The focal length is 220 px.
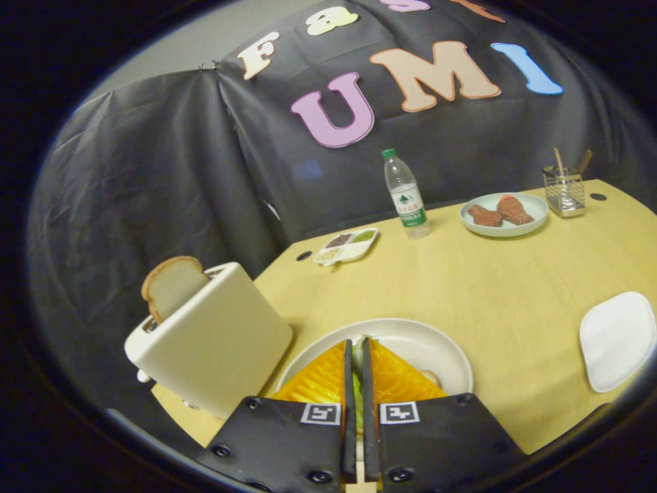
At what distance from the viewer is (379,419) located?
5.7 cm

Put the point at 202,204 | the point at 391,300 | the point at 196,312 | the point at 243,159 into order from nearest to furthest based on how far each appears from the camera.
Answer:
1. the point at 196,312
2. the point at 391,300
3. the point at 202,204
4. the point at 243,159

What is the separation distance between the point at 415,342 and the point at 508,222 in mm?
380

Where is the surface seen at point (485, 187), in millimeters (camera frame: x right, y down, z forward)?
(544, -249, 628)

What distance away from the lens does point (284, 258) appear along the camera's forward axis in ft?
2.69

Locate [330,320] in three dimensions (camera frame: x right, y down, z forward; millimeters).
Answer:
(1, 147, 375)

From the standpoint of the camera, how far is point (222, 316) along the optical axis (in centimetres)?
24.9

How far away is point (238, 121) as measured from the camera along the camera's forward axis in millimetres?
888

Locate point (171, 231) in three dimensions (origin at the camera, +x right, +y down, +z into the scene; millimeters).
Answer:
(-594, -72, 689)

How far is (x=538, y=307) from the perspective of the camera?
18.2 cm

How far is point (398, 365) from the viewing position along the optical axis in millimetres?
105

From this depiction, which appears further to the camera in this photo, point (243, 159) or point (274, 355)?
point (243, 159)

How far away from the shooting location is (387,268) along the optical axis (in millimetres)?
455

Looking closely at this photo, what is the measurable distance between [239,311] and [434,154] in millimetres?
775

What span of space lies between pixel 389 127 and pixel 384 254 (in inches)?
21.49

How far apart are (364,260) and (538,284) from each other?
38.5cm

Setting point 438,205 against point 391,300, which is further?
point 438,205

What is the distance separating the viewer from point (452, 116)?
21.66 inches

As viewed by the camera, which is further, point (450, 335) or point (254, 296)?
point (254, 296)

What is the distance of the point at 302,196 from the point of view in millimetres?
987

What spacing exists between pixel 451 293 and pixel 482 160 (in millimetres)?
612

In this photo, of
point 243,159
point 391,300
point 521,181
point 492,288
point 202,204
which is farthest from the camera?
point 243,159

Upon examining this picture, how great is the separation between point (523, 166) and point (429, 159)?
35.5 centimetres
